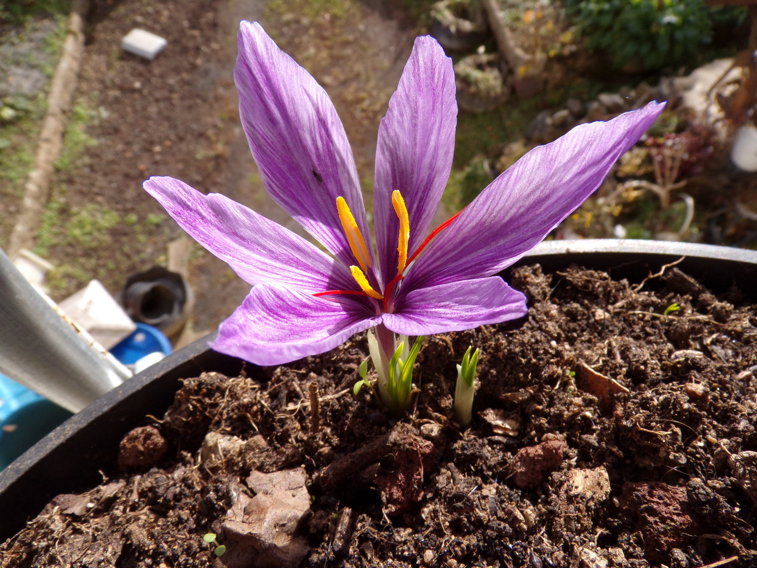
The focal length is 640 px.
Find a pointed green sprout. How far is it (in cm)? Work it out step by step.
Location: (465, 387)
Opposite edges: (462, 426), (469, 347)
Span in the image = sqrt((469 - 462)^2 + (426 - 347)^2) = 79 px
Real span ≈ 1.4 cm
Depth = focal length * real span / span in the image = 640 * 1.4 / 79 = 11.3 cm
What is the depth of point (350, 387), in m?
0.129
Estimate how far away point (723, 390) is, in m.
0.119
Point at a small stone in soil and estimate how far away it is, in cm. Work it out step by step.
Location: (537, 462)
Opposite edges: (514, 481), (564, 441)
Span in the image = sqrt((564 - 514)^2 + (481 - 441)^2) = 64 px
Real span ≈ 1.1 cm
Depth = focal length * real span / span in the image = 640 * 1.1 / 64 = 11.0 cm
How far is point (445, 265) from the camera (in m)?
0.105
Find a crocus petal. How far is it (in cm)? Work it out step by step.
Location: (529, 200)
Opposite edges: (411, 288), (663, 105)
Span in the image = sqrt((663 - 411)^2 + (288 - 105)^2) = 311 px
Real span ≈ 4.6 cm
Depth = focal length * real span / span in the image = 640 * 4.6 / 311 = 9.5 cm
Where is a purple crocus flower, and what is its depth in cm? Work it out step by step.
Location: (402, 211)
Opposite edges: (190, 234), (656, 117)
Span in the image = sqrt((656 - 190)^2 + (234 - 117)^2) = 480 px
Real span ≈ 7.5 cm
Depth = focal length * real span / span in the image = 640 * 7.5 / 480 = 10.0 cm
